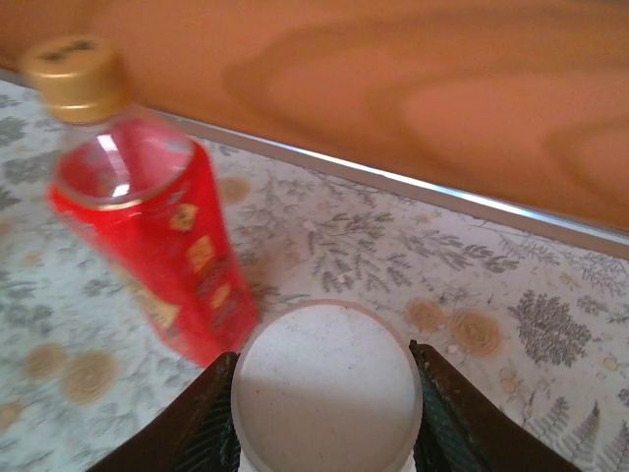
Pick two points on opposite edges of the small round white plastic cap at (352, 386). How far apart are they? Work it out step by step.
Real size ≈ 3.8 cm
Edge pixels: (233, 386), (420, 386)
Size in the image = 420 - 233 = 187 px
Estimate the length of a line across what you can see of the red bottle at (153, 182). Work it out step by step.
Real size ≈ 6.1 cm
Edge pixels: (86, 239), (199, 145)
Size in the image = sqrt((199 - 86)^2 + (239 - 145)^2) = 147 px
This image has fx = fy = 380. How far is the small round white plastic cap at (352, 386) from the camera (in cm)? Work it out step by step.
Depth = focal length * real size / size in the image = 380 * 3.8 / 187 = 7.7 cm
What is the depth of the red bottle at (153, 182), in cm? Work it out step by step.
Depth = focal length * real size / size in the image = 380 * 6.1 / 147 = 15.8 cm
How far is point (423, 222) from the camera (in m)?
0.363
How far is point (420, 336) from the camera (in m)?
0.294
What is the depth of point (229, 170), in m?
0.408
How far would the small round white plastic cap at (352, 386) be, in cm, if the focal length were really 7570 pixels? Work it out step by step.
Depth = focal length * real size / size in the image = 7570 * 3.8 / 187 = 153.8 cm
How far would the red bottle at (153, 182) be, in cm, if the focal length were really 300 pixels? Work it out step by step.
Depth = focal length * real size / size in the image = 300 * 6.1 / 147 = 12.4 cm
